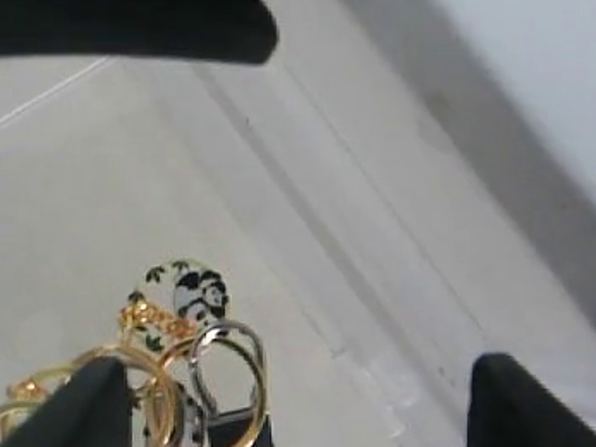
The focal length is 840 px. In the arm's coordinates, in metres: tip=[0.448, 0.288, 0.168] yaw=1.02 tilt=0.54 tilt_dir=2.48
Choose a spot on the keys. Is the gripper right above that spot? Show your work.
Keys: pixel (169, 398)
Going straight down, the gripper lands at: (279, 384)
Error right in the image ≈ -0.027 m
Error up in the image ≈ -0.004 m
Image right, in the arm's axes = (cos(yaw), sin(yaw)) = (cos(1.02), sin(1.02)) = (0.523, 0.852)
Image up, in the arm's axes = (-sin(yaw), cos(yaw)) = (-0.852, 0.523)
Move = error right × image right + error up × image up = -0.027 × (0.523, 0.852) + (-0.004) × (-0.852, 0.523) = (-0.011, -0.025) m
New position = tip + move = (0.448, 0.288) + (-0.011, -0.025) = (0.437, 0.263) m
Distance to move = √((-0.011)² + (-0.025)²) = 0.027 m
Lined up (within 0.02 m)? 0.027 ≥ 0.02, so no
